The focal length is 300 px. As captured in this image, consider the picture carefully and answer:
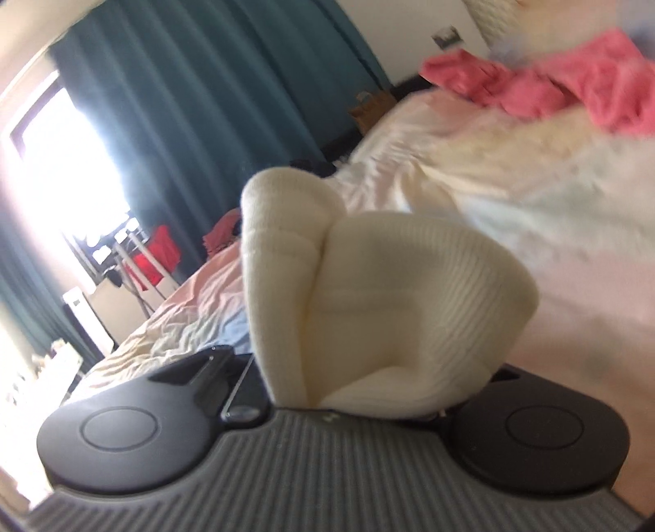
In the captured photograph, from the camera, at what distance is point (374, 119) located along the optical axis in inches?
57.99

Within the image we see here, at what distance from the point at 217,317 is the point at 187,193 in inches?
53.45

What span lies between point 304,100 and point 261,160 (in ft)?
1.492

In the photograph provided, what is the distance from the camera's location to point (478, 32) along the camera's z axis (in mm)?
969

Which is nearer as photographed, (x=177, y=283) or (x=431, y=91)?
(x=431, y=91)

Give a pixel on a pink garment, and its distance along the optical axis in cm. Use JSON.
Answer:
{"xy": [553, 86], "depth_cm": 39.5}

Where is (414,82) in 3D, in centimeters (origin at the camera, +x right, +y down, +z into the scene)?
(44.4, -95.7, 144.7)

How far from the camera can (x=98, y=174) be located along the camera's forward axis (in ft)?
4.944

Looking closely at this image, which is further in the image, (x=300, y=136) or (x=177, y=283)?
(x=300, y=136)

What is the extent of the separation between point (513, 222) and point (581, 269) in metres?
0.117

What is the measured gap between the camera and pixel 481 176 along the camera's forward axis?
0.398 meters

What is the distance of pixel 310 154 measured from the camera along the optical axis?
1.757 m

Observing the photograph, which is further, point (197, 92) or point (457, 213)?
point (197, 92)

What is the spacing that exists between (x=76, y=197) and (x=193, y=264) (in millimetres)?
1049

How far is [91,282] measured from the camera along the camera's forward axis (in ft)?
5.442

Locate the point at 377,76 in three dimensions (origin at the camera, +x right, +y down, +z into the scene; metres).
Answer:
(0.296, -1.204, 1.778)

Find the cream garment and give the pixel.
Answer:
[389,295]

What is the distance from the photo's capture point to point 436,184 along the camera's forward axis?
18.49 inches

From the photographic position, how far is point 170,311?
0.655 meters
